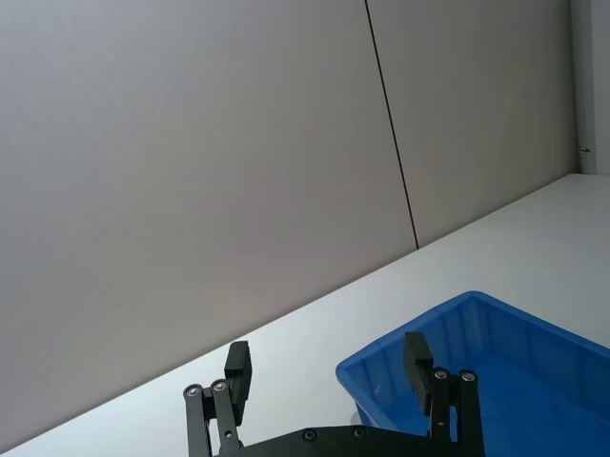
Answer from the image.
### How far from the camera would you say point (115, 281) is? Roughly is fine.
About 48 cm.

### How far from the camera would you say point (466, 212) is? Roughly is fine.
About 71 cm.

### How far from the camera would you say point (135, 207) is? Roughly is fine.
About 48 cm.

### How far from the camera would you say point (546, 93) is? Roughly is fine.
About 72 cm.

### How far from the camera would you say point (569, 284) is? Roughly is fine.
About 46 cm.

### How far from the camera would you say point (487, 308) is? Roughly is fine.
About 37 cm.

